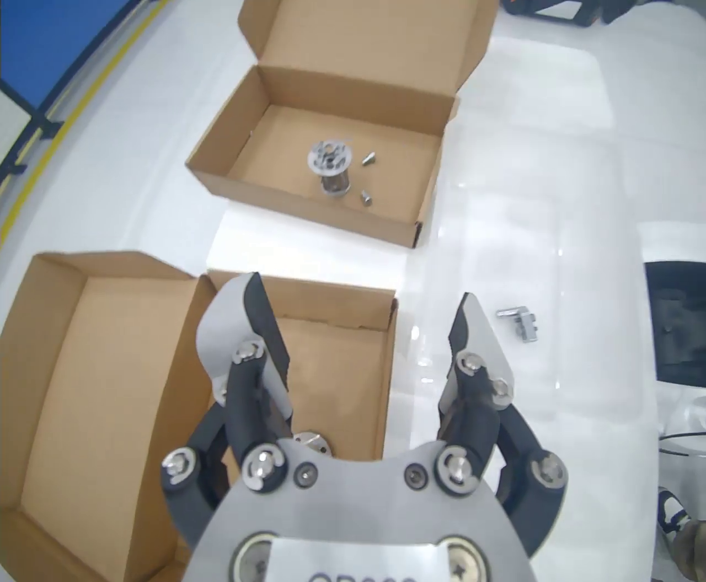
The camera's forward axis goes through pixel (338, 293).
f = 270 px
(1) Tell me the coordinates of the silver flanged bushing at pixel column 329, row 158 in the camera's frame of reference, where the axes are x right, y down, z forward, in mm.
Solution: (-25, -171, 332)
